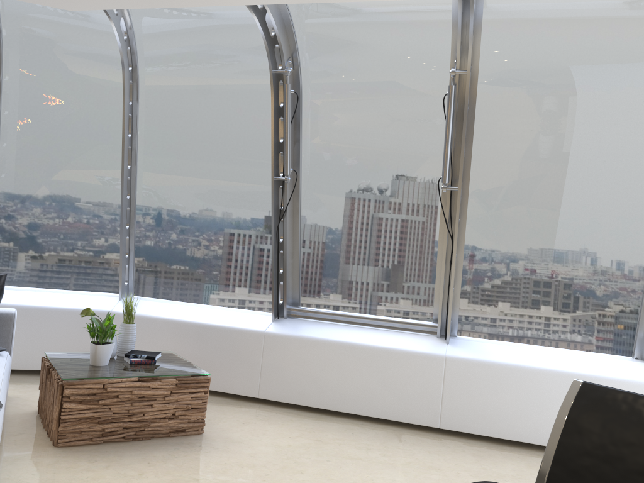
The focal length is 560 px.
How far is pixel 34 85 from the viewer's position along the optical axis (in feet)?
16.5

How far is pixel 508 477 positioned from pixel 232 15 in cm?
397

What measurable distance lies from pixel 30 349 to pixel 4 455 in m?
2.02

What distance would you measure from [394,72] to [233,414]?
305cm

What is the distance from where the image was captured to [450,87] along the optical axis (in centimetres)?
419

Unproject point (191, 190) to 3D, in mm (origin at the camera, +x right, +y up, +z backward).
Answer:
(-1244, 489, -5319)

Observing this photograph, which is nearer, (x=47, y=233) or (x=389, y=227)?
(x=389, y=227)

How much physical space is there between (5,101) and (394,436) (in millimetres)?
4428

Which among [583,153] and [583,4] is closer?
[583,4]

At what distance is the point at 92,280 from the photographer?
5.66 meters

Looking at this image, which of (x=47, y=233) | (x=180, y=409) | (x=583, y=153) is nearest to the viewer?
(x=180, y=409)

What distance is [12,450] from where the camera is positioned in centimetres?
329

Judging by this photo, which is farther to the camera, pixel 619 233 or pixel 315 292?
pixel 315 292

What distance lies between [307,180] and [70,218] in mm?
2386

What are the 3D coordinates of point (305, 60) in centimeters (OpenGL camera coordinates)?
(-13, 151, -467)

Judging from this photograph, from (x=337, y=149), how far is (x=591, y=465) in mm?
3515

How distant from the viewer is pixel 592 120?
425cm

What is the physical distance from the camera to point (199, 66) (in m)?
4.96

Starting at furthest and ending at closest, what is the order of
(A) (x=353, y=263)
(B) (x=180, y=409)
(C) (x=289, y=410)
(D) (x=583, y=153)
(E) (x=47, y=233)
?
(E) (x=47, y=233) > (A) (x=353, y=263) > (C) (x=289, y=410) > (D) (x=583, y=153) > (B) (x=180, y=409)

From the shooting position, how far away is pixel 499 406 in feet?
14.1

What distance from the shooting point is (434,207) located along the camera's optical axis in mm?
4724

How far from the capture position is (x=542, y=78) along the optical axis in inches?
167

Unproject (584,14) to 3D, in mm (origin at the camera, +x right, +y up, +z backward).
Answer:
(1819, 1575, -3863)
